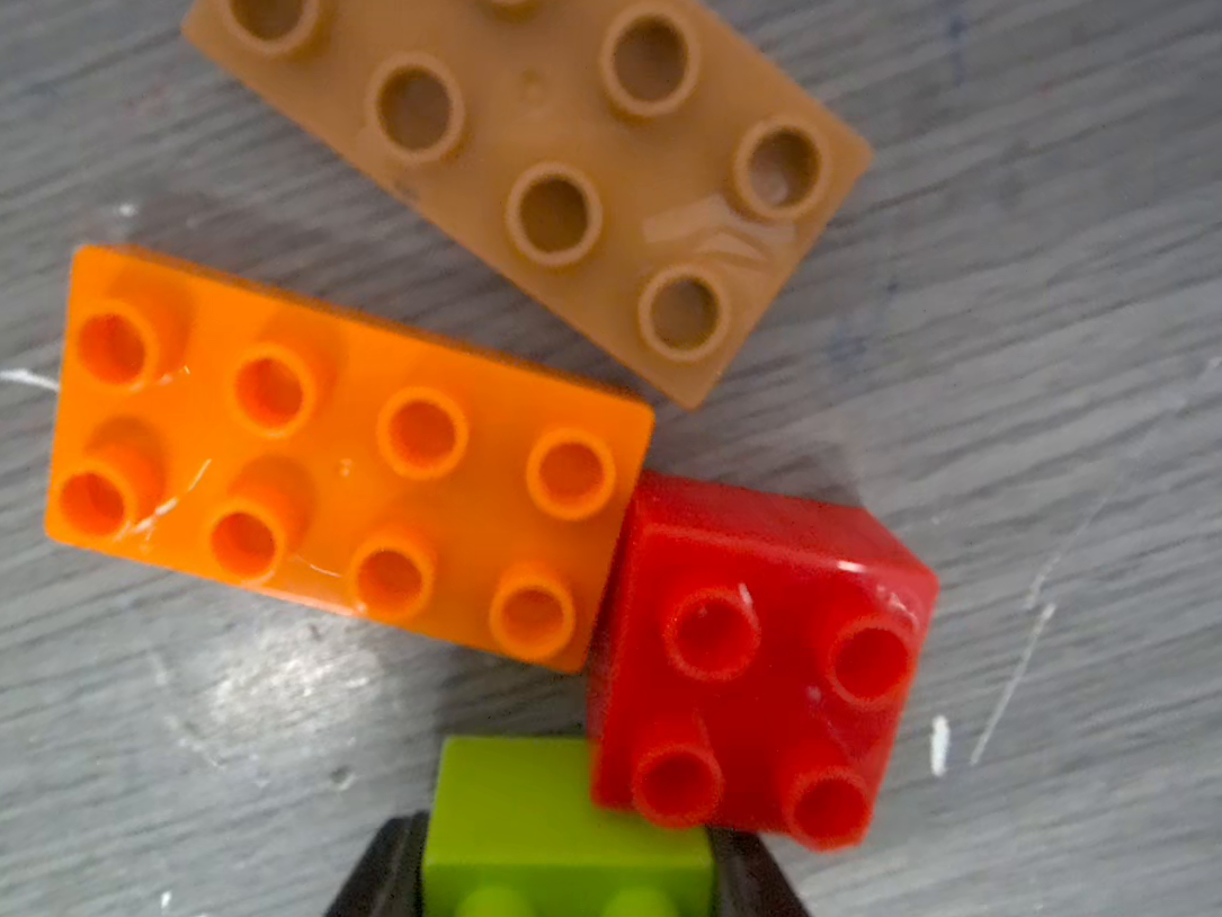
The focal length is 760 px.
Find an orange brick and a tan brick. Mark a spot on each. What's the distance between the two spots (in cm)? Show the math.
Orange brick: pixel (346, 452), depth ≈ 8.0 cm
Tan brick: pixel (520, 64), depth ≈ 7.1 cm
Offset in the image plane ≈ 3.9 cm
Depth offset = 8.0 − 7.1 = 0.9 cm
Distance = √(offset in the image plane² + depth offset²) = √(3.9² + 0.9²) = 4.0 cm
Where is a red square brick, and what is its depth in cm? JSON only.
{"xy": [760, 661], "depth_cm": 7.6}
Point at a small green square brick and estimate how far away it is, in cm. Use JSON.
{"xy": [567, 909], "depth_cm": 7.9}
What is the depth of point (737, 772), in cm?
7.9
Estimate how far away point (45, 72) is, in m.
0.08
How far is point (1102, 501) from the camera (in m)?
0.09
